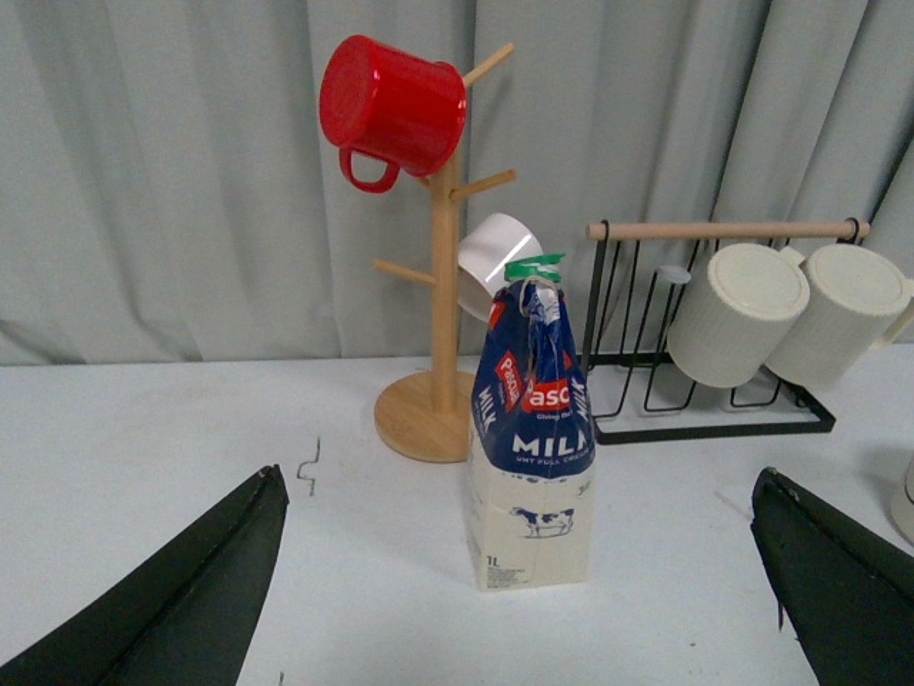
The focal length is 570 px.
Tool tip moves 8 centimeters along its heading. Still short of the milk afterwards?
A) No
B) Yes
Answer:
B)
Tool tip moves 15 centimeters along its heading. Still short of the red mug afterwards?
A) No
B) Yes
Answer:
B)
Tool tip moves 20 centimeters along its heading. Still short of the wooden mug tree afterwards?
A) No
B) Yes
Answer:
B)
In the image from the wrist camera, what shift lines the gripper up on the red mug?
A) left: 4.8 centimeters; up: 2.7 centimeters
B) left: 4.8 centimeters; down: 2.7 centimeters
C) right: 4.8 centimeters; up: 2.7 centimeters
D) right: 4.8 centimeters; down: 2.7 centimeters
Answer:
A)
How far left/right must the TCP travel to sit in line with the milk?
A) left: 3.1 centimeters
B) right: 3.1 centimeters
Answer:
B)
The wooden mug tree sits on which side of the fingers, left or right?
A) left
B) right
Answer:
A)
